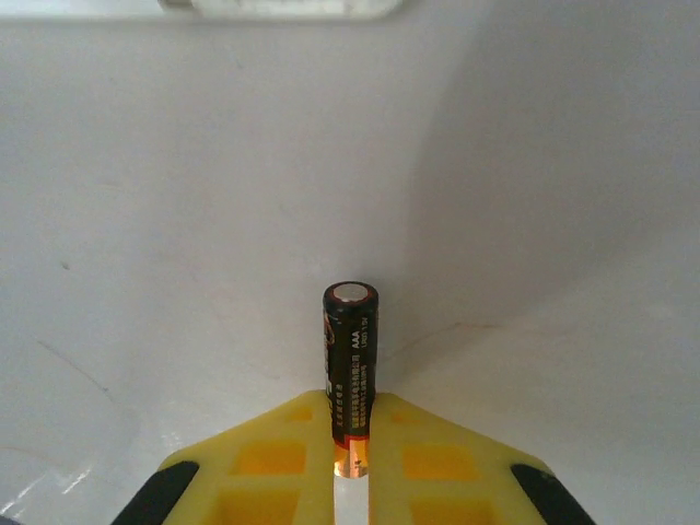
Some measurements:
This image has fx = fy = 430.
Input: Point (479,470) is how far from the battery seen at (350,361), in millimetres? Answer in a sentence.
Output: A string stretched from the battery seen at (350,361) to point (479,470) would measure 28 mm.
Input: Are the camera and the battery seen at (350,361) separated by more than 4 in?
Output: No
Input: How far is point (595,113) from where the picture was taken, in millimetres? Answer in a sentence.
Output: The z-distance from the camera to point (595,113) is 62 mm.
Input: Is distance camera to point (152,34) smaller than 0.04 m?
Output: No
